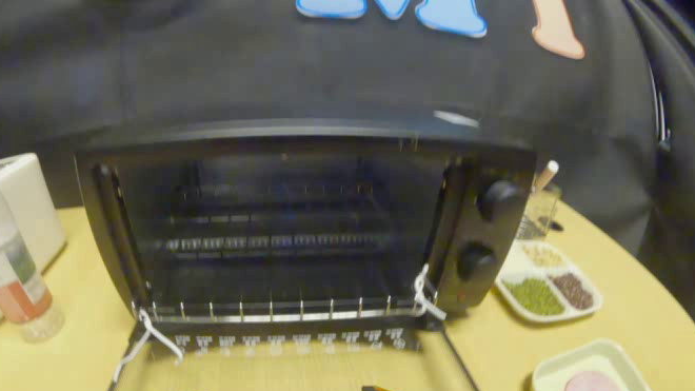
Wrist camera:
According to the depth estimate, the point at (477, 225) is 10.3 inches from the camera.
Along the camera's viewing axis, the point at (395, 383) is 9.4 inches out.
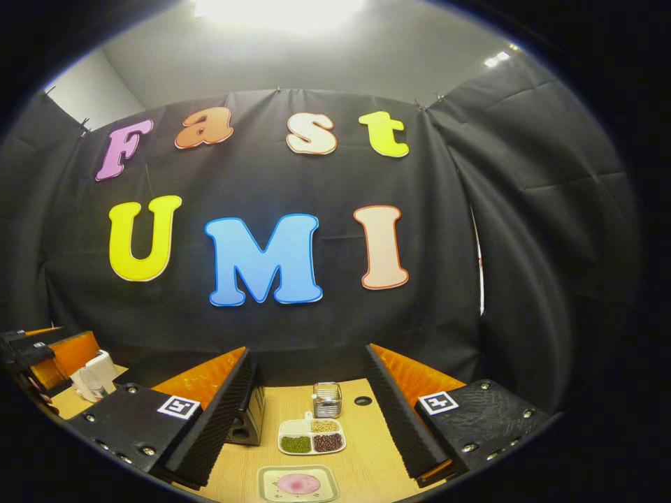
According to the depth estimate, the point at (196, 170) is 24.2 inches from the camera.
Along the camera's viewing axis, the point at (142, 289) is 20.6 inches out.
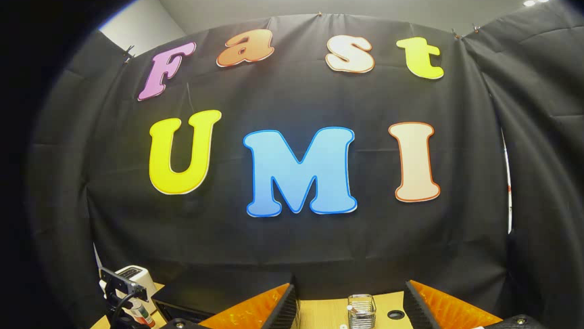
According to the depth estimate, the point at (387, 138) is 25.7 inches from the camera.
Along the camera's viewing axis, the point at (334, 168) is 25.6 inches out.
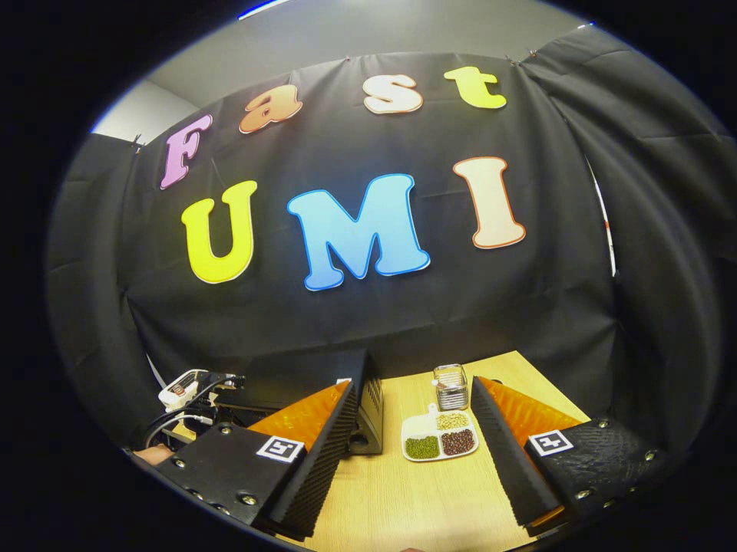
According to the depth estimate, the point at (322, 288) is 25.9 inches from the camera.
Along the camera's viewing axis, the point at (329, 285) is 25.7 inches out.
